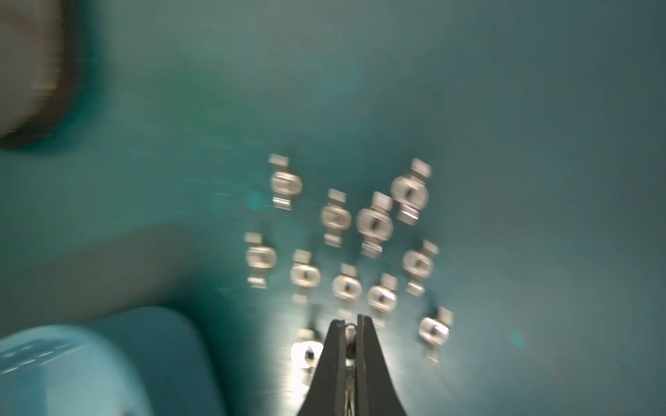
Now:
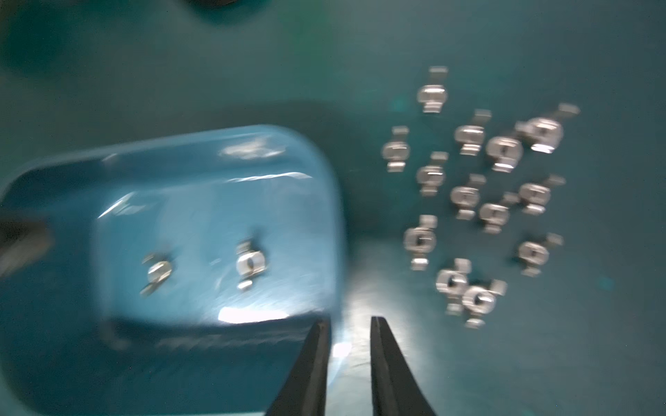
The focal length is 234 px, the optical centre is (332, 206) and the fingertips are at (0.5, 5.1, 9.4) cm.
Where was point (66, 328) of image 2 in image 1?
out of view
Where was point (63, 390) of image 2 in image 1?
out of view
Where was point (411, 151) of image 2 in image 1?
[277, 251]
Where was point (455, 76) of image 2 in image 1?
[305, 155]
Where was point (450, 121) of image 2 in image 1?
[312, 205]
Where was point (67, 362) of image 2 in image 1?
out of view
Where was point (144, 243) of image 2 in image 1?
out of view
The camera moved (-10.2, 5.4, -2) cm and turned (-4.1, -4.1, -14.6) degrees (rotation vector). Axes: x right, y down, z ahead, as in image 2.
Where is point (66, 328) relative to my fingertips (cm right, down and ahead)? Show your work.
Match in image 1: out of view, so can't triangulate
Depth ≈ 19.8 cm
Right of the camera ≈ -22.6 cm
Down from the camera ≈ 9.7 cm
From the fingertips = (right, down, depth) - fingertips = (-22.6, 9.7, 19.8) - (0.5, 5.1, 9.4) = (-23.1, 4.6, 10.4) cm
If I closed now, would that point be between the fingertips? no
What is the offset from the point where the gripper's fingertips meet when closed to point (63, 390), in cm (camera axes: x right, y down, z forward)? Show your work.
Match in image 1: out of view, so can't triangulate
Depth ≈ 17.6 cm
Right of the camera ≈ -20.3 cm
Down from the camera ≈ 13.0 cm
From the fingertips = (right, down, depth) - fingertips = (-20.3, 13.0, 17.6) - (0.5, 5.1, 9.4) = (-20.8, 7.9, 8.2) cm
If I closed now, would that point be between the fingertips? no
